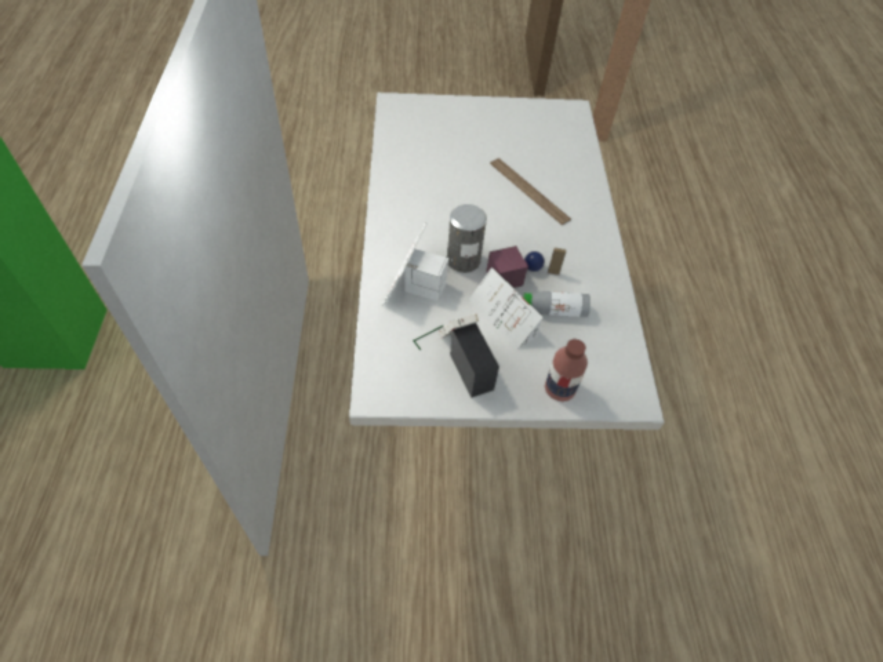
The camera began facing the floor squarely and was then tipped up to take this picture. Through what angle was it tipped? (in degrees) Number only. 36
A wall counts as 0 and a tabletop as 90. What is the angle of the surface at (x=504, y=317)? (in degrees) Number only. 39
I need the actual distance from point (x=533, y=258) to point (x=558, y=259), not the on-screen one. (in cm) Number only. 4.6
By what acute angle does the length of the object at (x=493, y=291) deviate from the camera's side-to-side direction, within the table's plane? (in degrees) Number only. 53
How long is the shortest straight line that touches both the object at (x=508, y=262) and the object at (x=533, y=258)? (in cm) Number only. 1.4
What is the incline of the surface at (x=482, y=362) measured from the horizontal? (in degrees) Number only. 0
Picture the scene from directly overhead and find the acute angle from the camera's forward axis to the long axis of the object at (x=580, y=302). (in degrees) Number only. 90
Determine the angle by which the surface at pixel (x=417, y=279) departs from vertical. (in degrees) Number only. 0
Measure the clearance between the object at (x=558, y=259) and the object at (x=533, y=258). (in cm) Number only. 0.9
